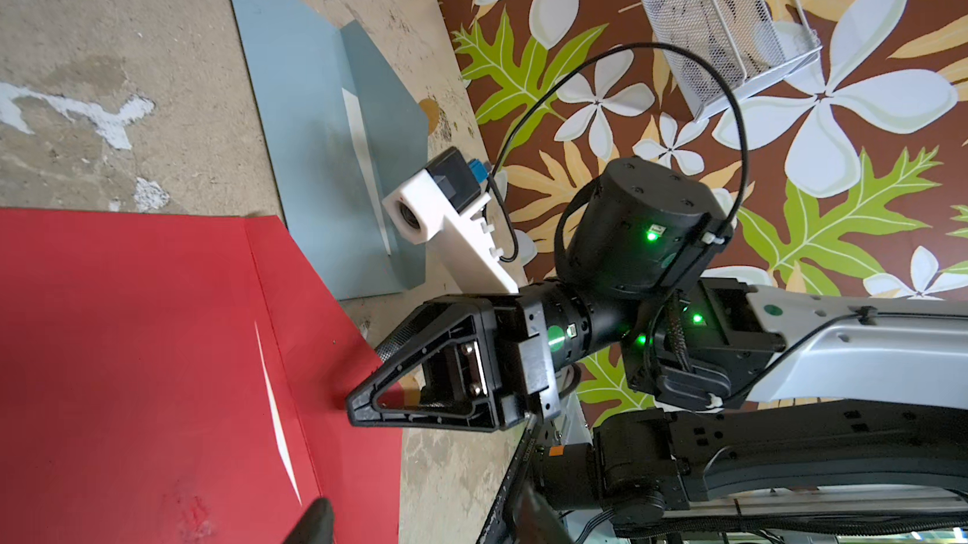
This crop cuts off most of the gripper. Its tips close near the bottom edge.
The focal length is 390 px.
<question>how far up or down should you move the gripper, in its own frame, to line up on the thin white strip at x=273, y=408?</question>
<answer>down 4.7 cm</answer>
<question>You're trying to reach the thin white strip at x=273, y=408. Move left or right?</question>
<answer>left</answer>
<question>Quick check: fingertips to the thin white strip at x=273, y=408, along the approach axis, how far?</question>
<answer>approx. 8.8 cm</answer>
